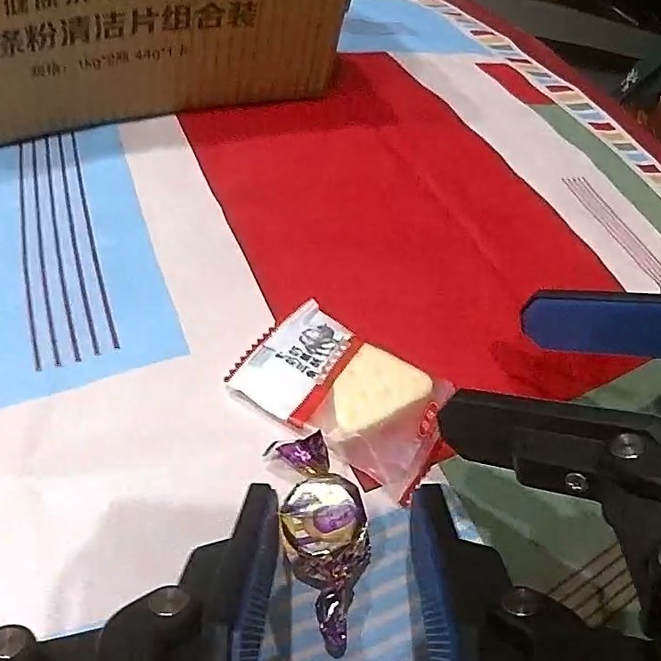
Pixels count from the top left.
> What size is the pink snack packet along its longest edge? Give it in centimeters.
Along its longest axis, the pink snack packet measures 6.2 cm.
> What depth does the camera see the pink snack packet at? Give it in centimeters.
The depth of the pink snack packet is 16.1 cm.
